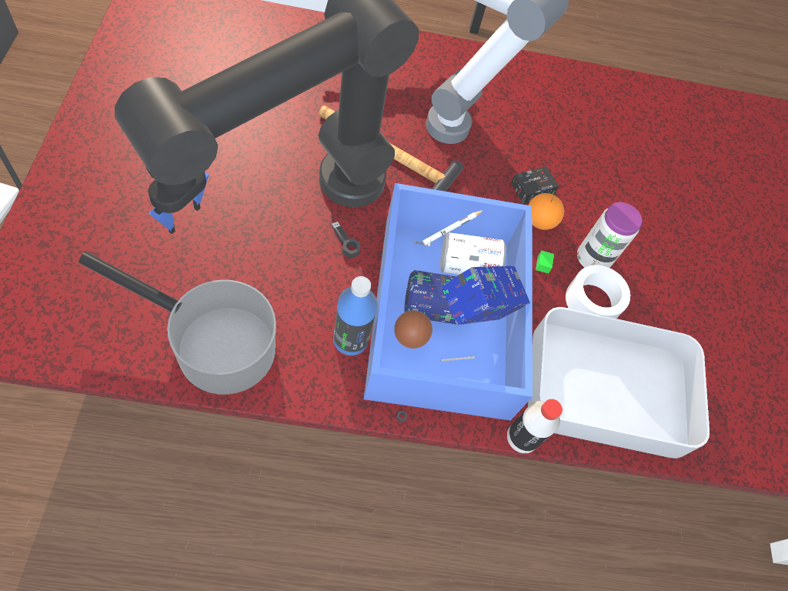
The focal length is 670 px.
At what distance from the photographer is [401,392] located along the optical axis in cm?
110.2

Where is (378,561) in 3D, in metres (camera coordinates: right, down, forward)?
(-0.036, 0.634, 1.593)

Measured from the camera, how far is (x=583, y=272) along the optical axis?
128.1 cm

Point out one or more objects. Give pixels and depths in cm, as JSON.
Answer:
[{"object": "plug", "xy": [340, 232], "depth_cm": 129.7}]

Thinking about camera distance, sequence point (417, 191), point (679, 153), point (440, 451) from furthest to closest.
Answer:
point (440, 451)
point (679, 153)
point (417, 191)

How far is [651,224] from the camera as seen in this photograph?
142.6 cm

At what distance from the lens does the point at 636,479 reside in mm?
1780

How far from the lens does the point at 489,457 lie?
175.3 centimetres

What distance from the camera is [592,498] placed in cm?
173.9

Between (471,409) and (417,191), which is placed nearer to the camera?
(471,409)

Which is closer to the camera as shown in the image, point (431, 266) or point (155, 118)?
point (155, 118)

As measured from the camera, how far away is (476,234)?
132.6 cm

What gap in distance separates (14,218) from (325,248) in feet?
1.87

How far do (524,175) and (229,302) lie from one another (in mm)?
663

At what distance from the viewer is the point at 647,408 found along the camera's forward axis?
47.71 inches

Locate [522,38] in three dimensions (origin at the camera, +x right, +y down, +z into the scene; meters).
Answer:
(0.222, -0.442, 1.150)

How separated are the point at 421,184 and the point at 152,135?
626 millimetres

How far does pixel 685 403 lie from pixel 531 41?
5.848ft
